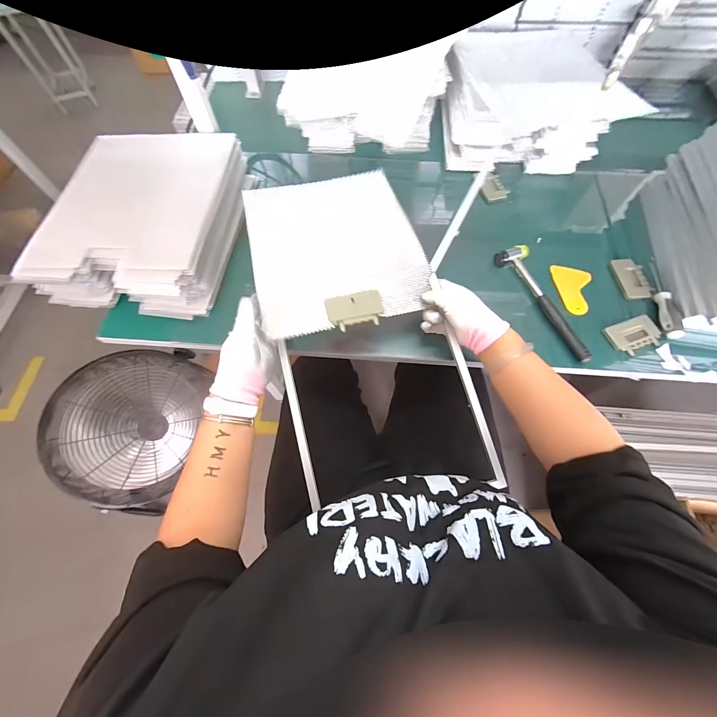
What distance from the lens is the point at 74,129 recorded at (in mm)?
1753

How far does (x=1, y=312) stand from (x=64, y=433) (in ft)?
2.964

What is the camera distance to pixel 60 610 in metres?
1.393

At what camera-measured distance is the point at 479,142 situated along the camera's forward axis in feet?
2.235

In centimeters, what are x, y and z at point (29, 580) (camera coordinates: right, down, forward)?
(-138.5, 93.5, 132.0)

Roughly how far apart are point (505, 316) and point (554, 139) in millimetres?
478

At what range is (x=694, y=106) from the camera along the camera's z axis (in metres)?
0.854

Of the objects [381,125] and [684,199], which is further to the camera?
[381,125]

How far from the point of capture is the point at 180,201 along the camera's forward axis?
63.8 centimetres

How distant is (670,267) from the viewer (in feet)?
1.868

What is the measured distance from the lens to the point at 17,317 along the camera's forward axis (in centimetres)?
130.5

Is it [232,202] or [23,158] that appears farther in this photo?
[23,158]

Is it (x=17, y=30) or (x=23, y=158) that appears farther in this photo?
(x=17, y=30)

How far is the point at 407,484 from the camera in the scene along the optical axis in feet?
1.202

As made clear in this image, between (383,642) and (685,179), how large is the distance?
2.741ft

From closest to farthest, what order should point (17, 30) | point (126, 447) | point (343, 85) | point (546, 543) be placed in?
1. point (546, 543)
2. point (343, 85)
3. point (126, 447)
4. point (17, 30)

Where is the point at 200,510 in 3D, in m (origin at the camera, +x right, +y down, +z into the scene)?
(-0.185, 0.178, 0.367)

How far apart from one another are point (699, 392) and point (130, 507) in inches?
74.74

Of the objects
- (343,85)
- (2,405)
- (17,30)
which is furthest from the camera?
(17,30)

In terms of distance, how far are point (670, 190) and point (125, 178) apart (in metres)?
1.025

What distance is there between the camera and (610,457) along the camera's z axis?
1.139ft

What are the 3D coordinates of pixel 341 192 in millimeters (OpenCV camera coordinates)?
(-32, -321, 608)

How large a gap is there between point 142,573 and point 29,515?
158.6 centimetres
